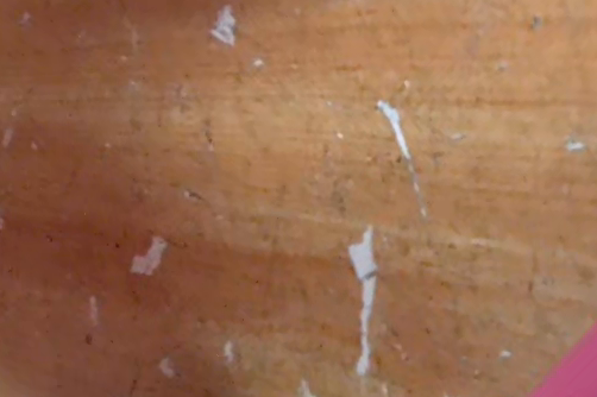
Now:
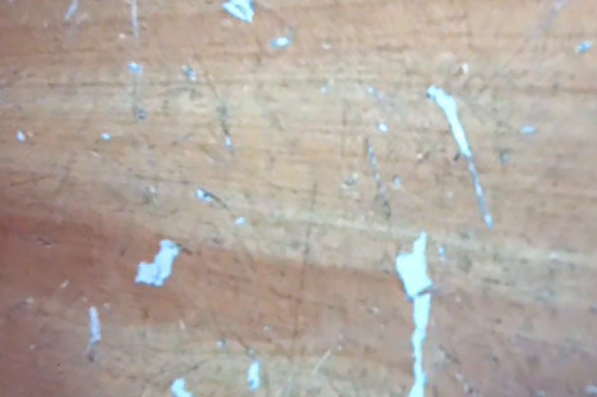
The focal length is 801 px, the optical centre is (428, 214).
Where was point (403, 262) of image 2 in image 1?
[354, 249]
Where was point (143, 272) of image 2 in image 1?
[136, 264]
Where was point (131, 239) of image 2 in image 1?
[126, 235]
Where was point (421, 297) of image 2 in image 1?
[368, 280]
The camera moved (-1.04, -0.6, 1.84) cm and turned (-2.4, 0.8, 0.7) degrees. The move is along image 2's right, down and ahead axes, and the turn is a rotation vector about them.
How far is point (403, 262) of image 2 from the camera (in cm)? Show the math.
Match in image 1: (354, 249)
Lens distortion: small
Corrected for the turn = (354, 249) rotated by (2.4, -0.8, -0.7) degrees = (343, 216)
Shift in x = 343 - 403 = -60 px
Pixels from centre = 343 - 428 = -85 px
Depth = (focal length * move right - pixels from centre * move ahead) / shift = (801 * (-1.04) - (-85) * 1.84) / (-60) = (-833.04 - (-156.4)) / (-60) = -676.64 / (-60) = 11.3 cm
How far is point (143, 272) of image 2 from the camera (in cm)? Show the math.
Match in image 1: (136, 264)
Lens distortion: small
Corrected for the turn = (136, 264) rotated by (2.4, -0.8, -0.7) degrees = (124, 234)
Shift in y = 234 - 272 = -38 px
Pixels from centre = 234 - 214 = 20 px
Depth = (focal length * move down - pixels from centre * move ahead) / shift = (801 * (-0.6) - 20 * 1.84) / (-38) = (-480.6 - 36.8) / (-38) = -517.4 / (-38) = 13.6 cm
